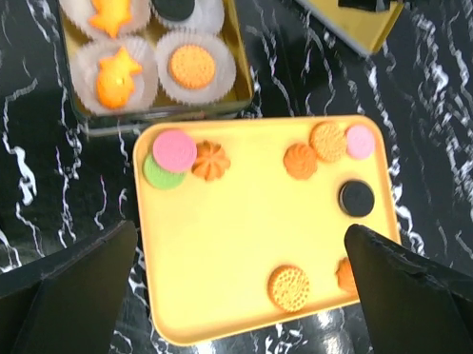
To crop away whatever lies beyond the black cookie at (173,2), on the side opposite the orange cookie at (287,285), which edge of the image would you trim, right or left? -> left
From the camera's view, a person staring at the black cookie at (173,2) hears 'look at the orange cookie at (287,285)'. Which way do they turn, left or right? -> right
Would tapping the gold tin at (78,38) from the right move it closer to the middle of the image? -> no
With y measured downward from the top of the image, whose center has the lower y number, the black cookie at (173,2) or the orange swirl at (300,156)? -> the black cookie
In the unaltered camera image, is the orange swirl to the right or left of the gripper? -> right
If you read the image row by row starting at the top edge, which of the orange swirl or the orange cookie at (287,285) comes up first? -> the orange swirl
